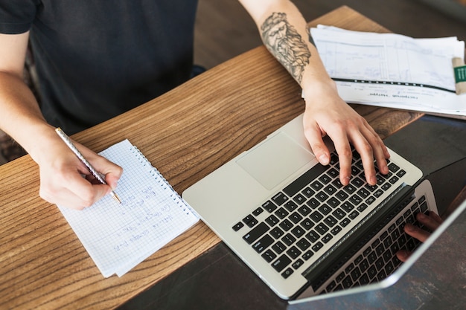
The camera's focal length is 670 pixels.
The span of the pen along its longest direction is 153 millimetres.
Physically, the laptop keyboard located at 317,218 is about 268 millimetres in length.
The distance from the camera to the laptop located at 310,215 is 1056 millimetres.
Along the camera's viewing axis, the spiral notebook located at 132,215 is 1061 millimetres out.
The true width of the spiral notebook located at 132,215 is 178 millimetres.
The true width of the laptop located at 310,215 is 290 millimetres.
The estimated depth of the pen from the camera is 1047 millimetres.
